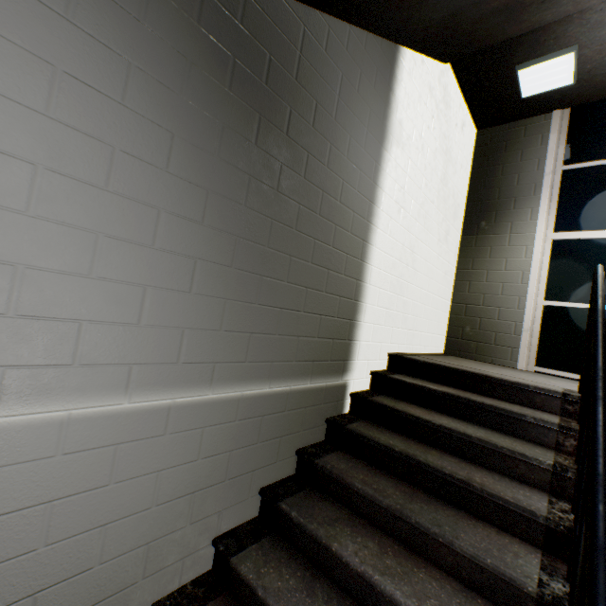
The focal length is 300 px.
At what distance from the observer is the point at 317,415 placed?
7.47ft

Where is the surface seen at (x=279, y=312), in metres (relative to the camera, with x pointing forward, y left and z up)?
(1.88, 0.14, -0.06)

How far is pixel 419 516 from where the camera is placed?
1586mm

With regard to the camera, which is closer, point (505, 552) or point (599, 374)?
point (599, 374)

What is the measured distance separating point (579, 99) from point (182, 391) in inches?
211

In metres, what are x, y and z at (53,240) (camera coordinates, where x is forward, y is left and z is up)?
(1.04, 0.85, 0.22)

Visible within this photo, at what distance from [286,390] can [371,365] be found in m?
1.12

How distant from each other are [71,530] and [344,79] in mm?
2866

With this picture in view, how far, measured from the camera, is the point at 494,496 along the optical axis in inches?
63.1

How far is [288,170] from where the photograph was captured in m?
1.81

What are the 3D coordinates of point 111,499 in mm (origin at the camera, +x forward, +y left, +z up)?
(1260, 797, -817)

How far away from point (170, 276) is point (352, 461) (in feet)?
5.55

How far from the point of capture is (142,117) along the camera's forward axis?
1.20 meters

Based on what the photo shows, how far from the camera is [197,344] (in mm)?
1480

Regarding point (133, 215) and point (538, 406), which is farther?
point (538, 406)

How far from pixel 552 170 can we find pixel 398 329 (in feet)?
9.94

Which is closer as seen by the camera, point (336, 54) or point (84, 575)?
point (84, 575)

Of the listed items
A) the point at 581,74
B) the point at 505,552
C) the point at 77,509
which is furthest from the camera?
the point at 581,74

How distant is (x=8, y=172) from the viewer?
94 cm

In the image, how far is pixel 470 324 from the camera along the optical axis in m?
4.23

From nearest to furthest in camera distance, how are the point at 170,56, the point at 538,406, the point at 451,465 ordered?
the point at 170,56 → the point at 451,465 → the point at 538,406

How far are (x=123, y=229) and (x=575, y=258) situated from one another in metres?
4.81

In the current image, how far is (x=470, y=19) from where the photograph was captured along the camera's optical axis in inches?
94.1
